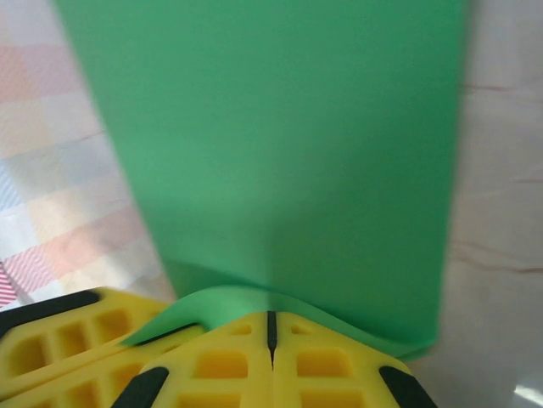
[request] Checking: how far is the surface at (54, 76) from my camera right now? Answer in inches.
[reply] Approximately 5.1 in
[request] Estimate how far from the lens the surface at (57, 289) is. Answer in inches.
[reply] Approximately 12.4 in
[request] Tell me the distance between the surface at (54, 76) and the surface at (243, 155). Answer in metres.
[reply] Approximately 0.101 m
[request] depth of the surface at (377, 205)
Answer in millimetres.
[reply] Approximately 60 mm
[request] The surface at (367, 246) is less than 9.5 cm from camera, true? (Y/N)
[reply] Y
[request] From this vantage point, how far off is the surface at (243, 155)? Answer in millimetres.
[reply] Approximately 77 mm
